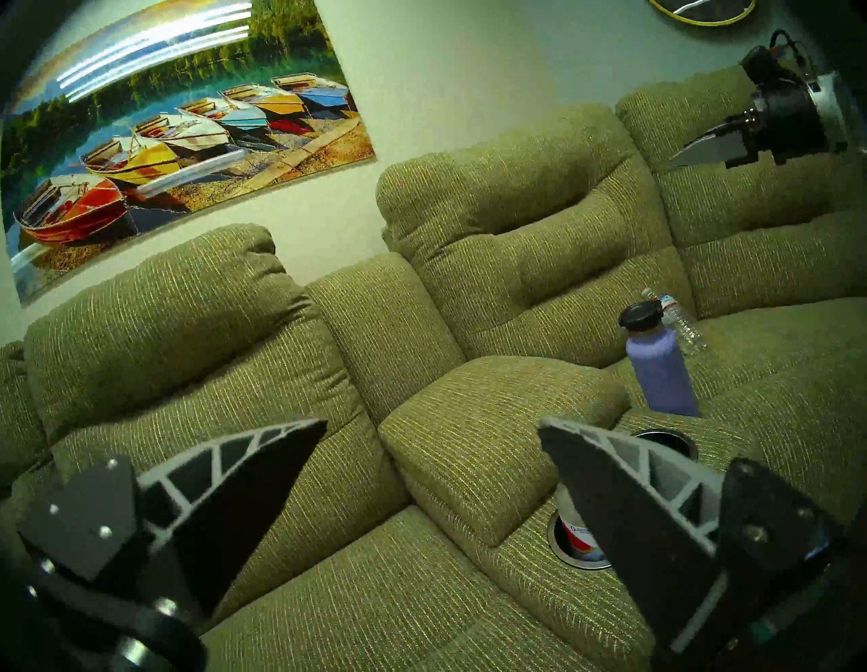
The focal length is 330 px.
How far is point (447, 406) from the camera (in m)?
0.554
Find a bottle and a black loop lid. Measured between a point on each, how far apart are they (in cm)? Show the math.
Bottle: at (654, 353), depth ≈ 42.5 cm
Black loop lid: at (642, 316), depth ≈ 41.8 cm
Difference in the image plane ≈ 5.6 cm
Depth difference = 42.5 − 41.8 = 0.7 cm
Straight-line distance = √(difference in the image plane² + depth difference²) = √(5.6² + 0.7²) = 5.6 cm
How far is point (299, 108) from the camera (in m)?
0.958
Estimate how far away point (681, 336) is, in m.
0.650
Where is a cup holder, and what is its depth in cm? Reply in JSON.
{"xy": [558, 540], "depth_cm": 34.4}
